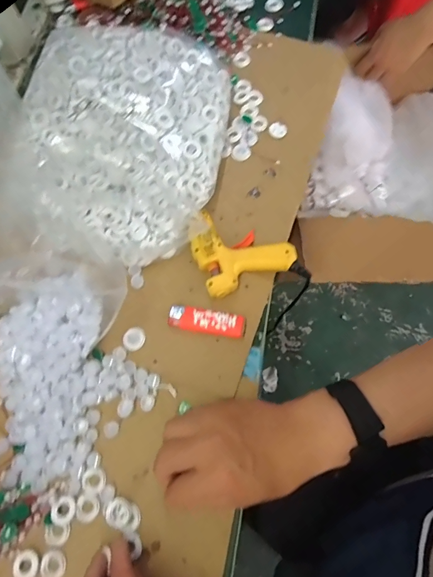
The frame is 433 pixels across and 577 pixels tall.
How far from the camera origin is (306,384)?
1.083 metres

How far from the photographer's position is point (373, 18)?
3.502ft

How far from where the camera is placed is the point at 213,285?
397 mm

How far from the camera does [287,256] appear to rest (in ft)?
1.330

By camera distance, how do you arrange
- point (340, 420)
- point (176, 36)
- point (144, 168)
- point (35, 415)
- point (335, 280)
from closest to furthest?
point (340, 420), point (35, 415), point (144, 168), point (176, 36), point (335, 280)

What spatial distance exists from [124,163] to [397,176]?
0.659m

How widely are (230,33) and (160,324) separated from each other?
43.3 centimetres

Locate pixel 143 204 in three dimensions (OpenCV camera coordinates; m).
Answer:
(-0.086, -0.099, 0.429)

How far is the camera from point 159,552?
13.56 inches

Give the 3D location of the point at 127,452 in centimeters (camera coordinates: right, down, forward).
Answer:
(-8.9, 16.3, 36.5)

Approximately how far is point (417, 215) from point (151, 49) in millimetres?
648

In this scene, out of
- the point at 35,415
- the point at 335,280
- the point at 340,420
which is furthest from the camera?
the point at 335,280

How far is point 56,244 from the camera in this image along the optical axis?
412 millimetres

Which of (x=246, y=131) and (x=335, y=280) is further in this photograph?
(x=335, y=280)

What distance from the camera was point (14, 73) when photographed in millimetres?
531

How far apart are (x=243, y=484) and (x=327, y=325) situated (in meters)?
0.893

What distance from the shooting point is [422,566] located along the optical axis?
0.255 m

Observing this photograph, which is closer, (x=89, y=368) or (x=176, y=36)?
(x=89, y=368)

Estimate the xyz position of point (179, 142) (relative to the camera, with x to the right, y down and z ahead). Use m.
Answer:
(-0.043, -0.171, 0.428)

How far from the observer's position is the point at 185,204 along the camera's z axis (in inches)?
16.48

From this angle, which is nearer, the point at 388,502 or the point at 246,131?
the point at 388,502

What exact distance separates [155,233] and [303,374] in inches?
32.10

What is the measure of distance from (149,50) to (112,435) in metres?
0.464
